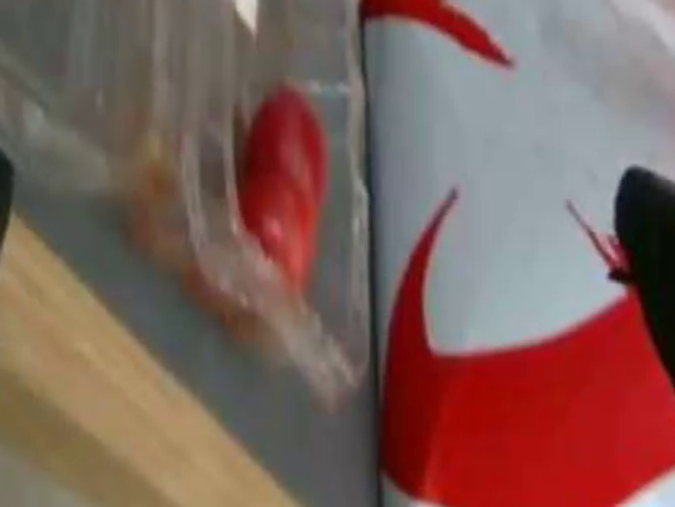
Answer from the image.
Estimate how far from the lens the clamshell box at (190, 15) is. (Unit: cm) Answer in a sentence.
The z-distance from the camera to the clamshell box at (190, 15) is 19.8 centimetres.
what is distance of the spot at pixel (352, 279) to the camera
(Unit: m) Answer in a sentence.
The spot at pixel (352, 279) lies at roughly 0.305 metres from the camera.
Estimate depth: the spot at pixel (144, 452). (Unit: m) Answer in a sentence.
The estimated depth of the spot at pixel (144, 452) from the camera is 0.167 metres.
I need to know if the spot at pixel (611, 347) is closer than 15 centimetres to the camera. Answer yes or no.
no
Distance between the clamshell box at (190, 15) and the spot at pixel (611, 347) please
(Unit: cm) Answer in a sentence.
Measured point to point, the clamshell box at (190, 15) and the spot at pixel (611, 347) are 17.6 centimetres apart.
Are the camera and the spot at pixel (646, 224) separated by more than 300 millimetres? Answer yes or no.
no
